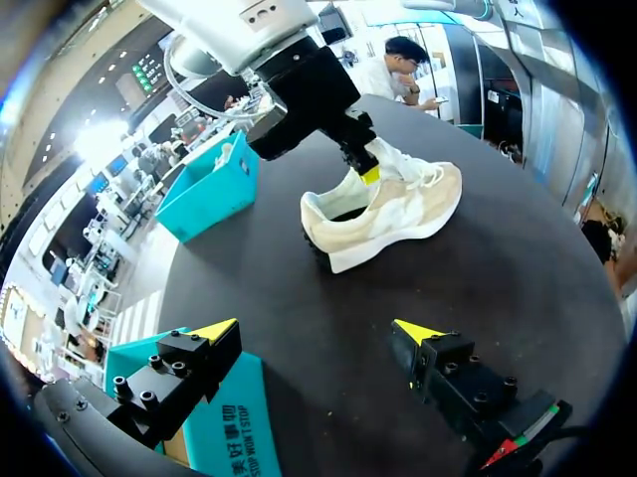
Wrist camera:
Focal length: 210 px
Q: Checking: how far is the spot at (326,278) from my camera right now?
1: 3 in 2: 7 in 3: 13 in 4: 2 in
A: 3
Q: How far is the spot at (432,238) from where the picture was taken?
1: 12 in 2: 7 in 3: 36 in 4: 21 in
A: 1
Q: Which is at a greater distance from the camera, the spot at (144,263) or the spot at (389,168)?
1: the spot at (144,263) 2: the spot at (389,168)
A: 1
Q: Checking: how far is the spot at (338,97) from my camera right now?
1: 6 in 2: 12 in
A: 1
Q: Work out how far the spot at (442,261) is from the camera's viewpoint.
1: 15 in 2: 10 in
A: 2
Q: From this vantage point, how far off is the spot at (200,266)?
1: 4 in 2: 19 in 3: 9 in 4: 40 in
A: 2
